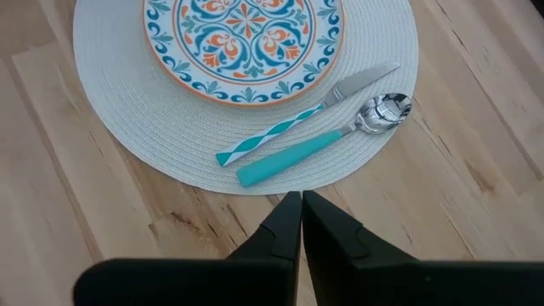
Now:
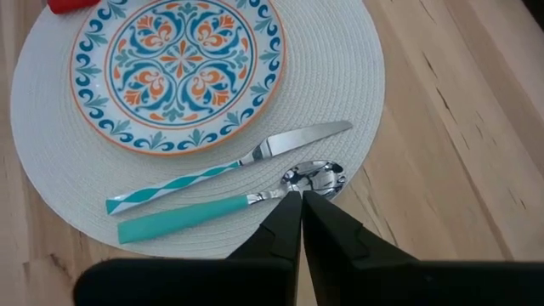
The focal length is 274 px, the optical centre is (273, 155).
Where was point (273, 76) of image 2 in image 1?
[335, 28]
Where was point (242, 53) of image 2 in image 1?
[300, 12]
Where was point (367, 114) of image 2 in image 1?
[408, 55]
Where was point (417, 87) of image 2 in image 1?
[439, 29]
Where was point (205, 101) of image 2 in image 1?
[279, 57]
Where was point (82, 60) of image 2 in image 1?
[154, 29]
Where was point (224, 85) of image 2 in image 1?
[292, 41]
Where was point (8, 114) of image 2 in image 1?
[81, 91]
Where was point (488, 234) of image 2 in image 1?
[505, 132]
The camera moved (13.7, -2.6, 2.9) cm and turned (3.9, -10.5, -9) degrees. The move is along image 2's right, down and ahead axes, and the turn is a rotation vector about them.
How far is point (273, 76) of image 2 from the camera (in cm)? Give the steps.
In image 1: (335, 28)
Lens distortion: small
Without the rotation = (335, 28) rotated by (-3.9, 10.5, 9) degrees = (407, 58)
Parallax in x = 407 - 273 = 134 px
Pixels from centre = 407 - 273 = 134 px
Depth = (focal length * move right - pixels from centre * move ahead) / parallax = (274 * 13.7 - 134 * 2.9) / 134 = (3753.8 - 388.6) / 134 = 3365.2 / 134 = 25.1 cm
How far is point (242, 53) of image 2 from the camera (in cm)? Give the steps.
In image 1: (300, 12)
Lens distortion: small
Without the rotation = (300, 12) rotated by (-3.9, 10.5, 9) degrees = (372, 39)
Parallax in x = 372 - 242 = 130 px
Pixels from centre = 372 - 273 = 99 px
Depth = (focal length * move right - pixels from centre * move ahead) / parallax = (274 * 13.7 - 99 * 2.9) / 130 = (3753.8 - 287.1) / 130 = 3466.7 / 130 = 26.7 cm
